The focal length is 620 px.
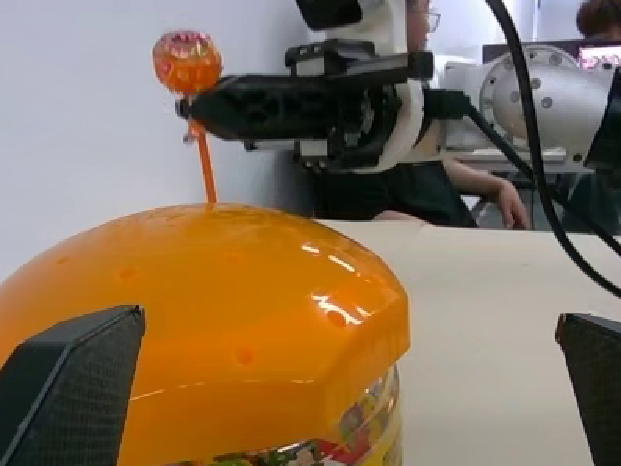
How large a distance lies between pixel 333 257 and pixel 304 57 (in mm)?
146

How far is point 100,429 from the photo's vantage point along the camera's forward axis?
80mm

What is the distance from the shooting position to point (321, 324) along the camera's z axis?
160 millimetres

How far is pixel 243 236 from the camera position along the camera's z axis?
0.197 m

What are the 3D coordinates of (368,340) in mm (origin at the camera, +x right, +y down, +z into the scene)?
(16, 29, 167)

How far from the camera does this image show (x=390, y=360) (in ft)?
0.596

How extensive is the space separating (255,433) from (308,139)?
0.598 ft

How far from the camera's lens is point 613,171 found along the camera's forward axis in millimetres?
332

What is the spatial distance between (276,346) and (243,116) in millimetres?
157

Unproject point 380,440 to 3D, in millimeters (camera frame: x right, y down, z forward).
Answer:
(21, 63, 181)

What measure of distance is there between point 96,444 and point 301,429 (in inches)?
3.14

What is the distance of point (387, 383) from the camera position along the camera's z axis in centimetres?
18.6

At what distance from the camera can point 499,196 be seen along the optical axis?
4.163ft

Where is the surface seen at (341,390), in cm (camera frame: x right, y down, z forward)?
(0.8, 4.1, 15.6)

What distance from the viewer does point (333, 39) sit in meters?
0.306

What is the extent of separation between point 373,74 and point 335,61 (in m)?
0.019

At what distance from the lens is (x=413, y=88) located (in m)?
0.309

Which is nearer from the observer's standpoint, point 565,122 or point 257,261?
point 257,261

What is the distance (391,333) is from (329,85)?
6.15 inches
